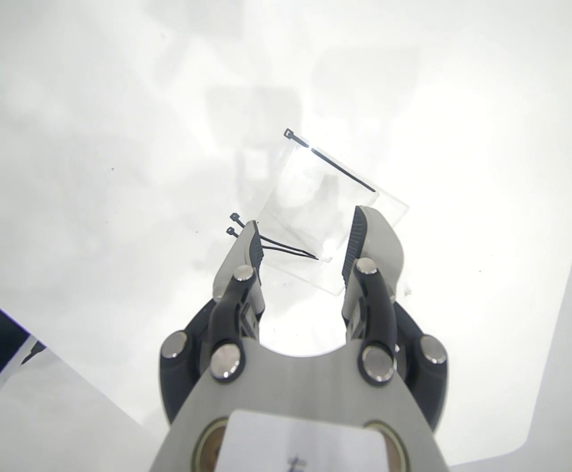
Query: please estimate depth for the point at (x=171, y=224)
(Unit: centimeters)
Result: 17.8
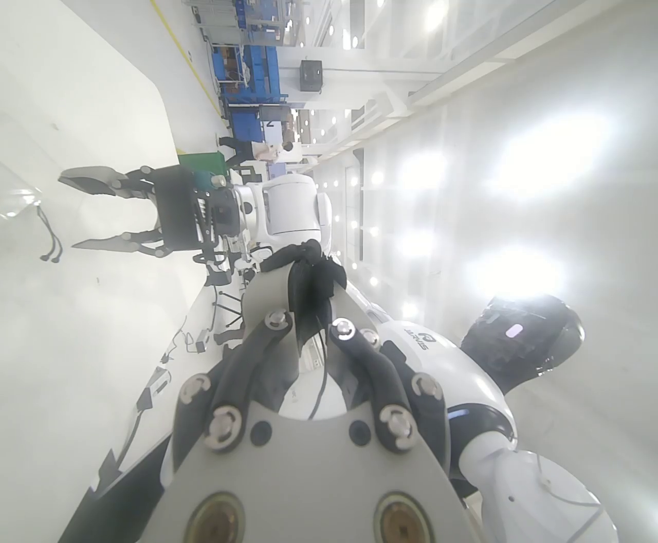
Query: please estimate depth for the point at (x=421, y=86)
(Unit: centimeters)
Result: 366.2
